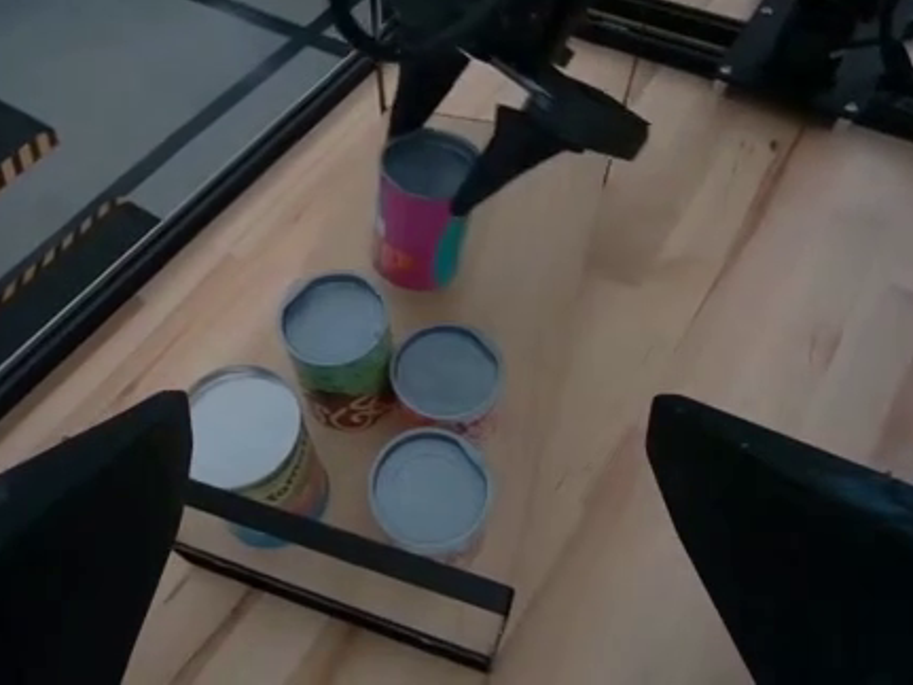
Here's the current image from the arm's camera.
Query: Ignore everything else; how wide is the silver-topped can at (x=448, y=363)?
a) 3.3 cm b) 6.3 cm
Result: b
